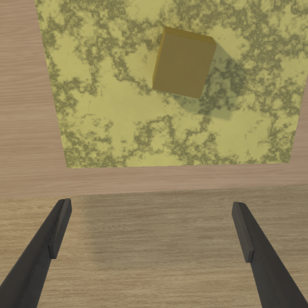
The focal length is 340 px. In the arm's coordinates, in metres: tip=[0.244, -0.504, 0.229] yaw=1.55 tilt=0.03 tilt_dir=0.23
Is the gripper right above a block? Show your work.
Block: pixel (182, 62)
Where the gripper would land: (152, 43)
Gap right in the image: about 0.031 m
Gap up in the image: about -0.011 m
Image right, in the arm's axes = (cos(yaw), sin(yaw)) = (cos(1.55), sin(1.55)) = (0.021, 1.000)
Image up, in the arm's axes = (-sin(yaw), cos(yaw)) = (-1.000, 0.021)
Move = gap right * image right + gap up * image up = 0.031 * (0.021, 1.000) + (-0.011) * (-1.000, 0.021) = (0.012, 0.031) m
New position = tip + move = (0.244, -0.504) + (0.012, 0.031) = (0.256, -0.473) m
Length of the move = sqrt(0.012^2 + 0.031^2) = 0.033 m
Lined up (within 0.02 m)? 0.033 >= 0.02, so no
